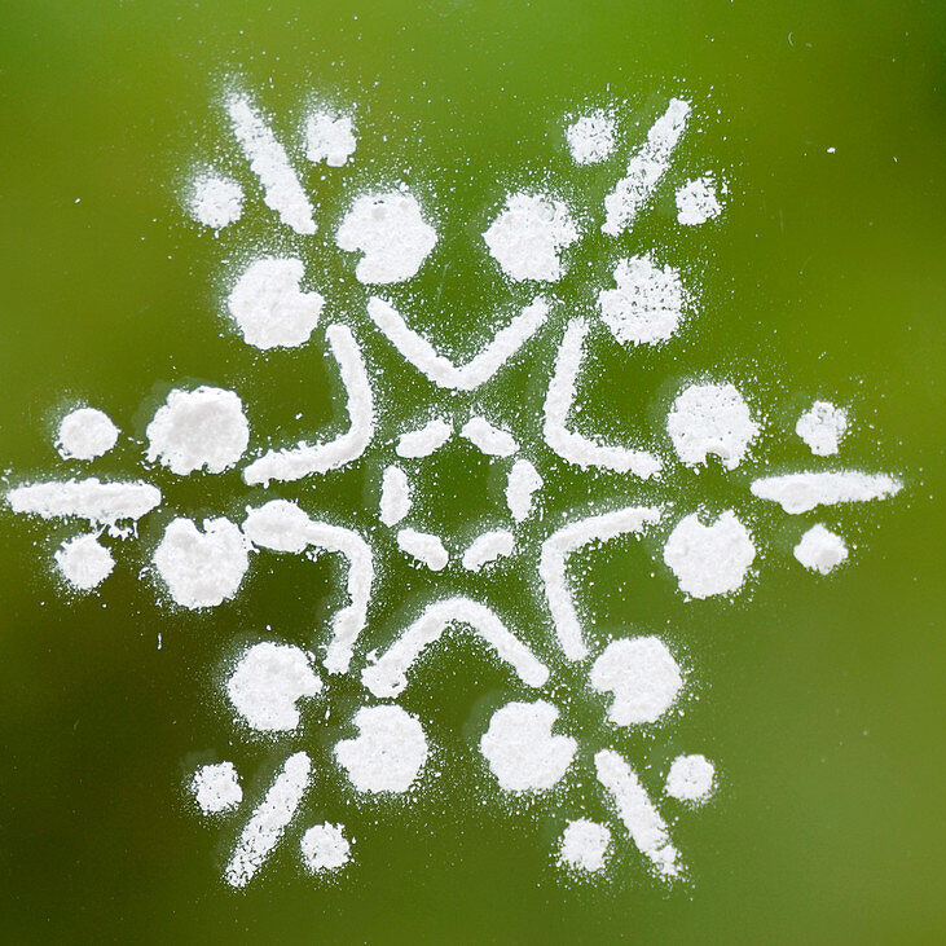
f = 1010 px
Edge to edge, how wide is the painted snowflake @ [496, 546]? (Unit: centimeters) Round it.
17cm wide.
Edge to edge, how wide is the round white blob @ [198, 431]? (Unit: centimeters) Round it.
2cm wide.
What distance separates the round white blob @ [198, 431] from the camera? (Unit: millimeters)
Roughly 190mm.
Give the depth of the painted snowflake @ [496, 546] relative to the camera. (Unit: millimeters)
Looks like 194mm.
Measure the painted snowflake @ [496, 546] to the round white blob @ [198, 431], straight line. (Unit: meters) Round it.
Best guess: 0.06m.
